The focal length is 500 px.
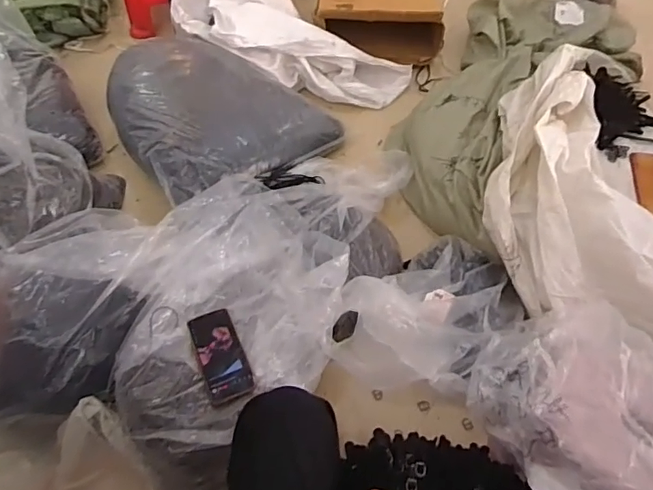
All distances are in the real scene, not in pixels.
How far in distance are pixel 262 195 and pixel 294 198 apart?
0.074 m

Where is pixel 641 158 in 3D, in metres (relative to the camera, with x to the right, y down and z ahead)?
(0.678, -0.189, 1.096)

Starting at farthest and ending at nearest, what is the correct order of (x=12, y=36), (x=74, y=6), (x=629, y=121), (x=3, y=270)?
(x=74, y=6), (x=12, y=36), (x=629, y=121), (x=3, y=270)

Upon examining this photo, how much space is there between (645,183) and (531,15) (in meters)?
0.756

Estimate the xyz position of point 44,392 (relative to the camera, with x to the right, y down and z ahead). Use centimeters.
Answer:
(-46.1, 24.0, 81.8)

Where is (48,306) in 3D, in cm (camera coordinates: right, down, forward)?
(-48.2, 10.6, 86.3)

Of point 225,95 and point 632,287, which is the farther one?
point 225,95

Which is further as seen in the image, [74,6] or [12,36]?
[74,6]

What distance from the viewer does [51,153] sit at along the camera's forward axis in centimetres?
108.0

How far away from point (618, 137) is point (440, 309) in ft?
1.911

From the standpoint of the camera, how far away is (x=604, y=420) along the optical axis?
2.410ft

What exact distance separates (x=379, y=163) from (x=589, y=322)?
2.154ft

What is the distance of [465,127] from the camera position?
1.142m

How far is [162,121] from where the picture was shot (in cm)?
116.2

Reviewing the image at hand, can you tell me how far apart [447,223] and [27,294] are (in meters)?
0.850

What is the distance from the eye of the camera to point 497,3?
148.7cm

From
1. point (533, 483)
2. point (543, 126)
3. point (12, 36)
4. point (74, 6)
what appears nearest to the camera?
point (533, 483)

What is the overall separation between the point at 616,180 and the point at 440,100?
427mm

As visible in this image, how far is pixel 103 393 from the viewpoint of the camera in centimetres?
87.7

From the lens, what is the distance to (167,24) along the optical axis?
5.479 ft

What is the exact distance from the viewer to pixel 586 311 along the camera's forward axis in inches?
33.25

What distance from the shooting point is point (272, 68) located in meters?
1.417

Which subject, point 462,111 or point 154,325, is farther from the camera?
point 462,111
